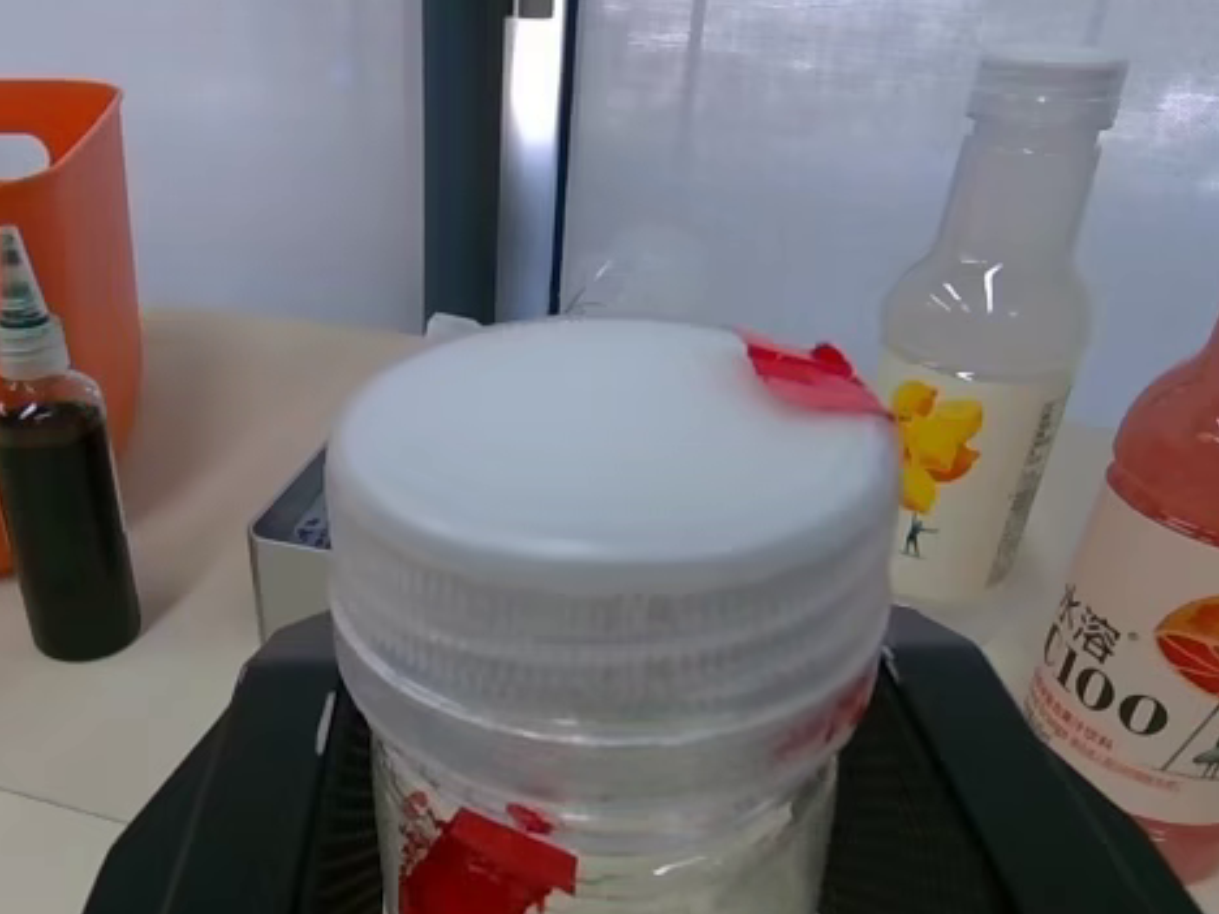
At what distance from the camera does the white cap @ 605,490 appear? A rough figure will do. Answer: The white cap @ 605,490 sits about 6 cm away.
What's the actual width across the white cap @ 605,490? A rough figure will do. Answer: 3 cm, roughly.
